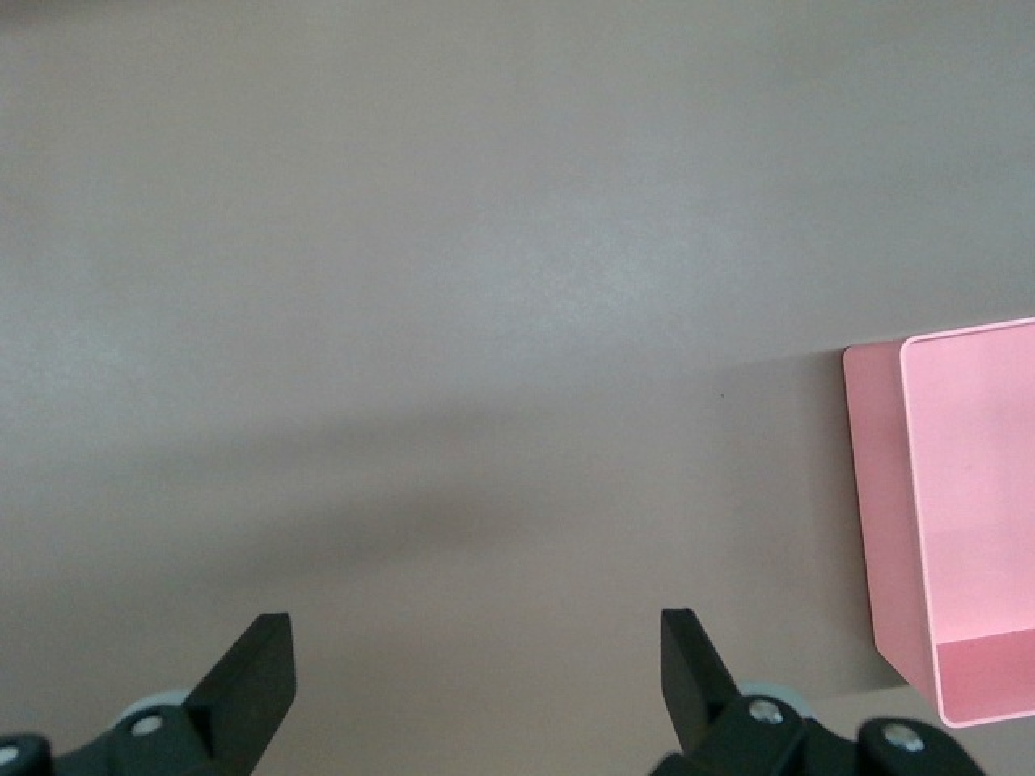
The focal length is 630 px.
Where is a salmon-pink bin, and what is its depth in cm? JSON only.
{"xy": [940, 403], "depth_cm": 57.5}
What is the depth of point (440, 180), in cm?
55.0
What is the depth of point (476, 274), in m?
0.56
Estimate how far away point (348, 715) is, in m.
0.59
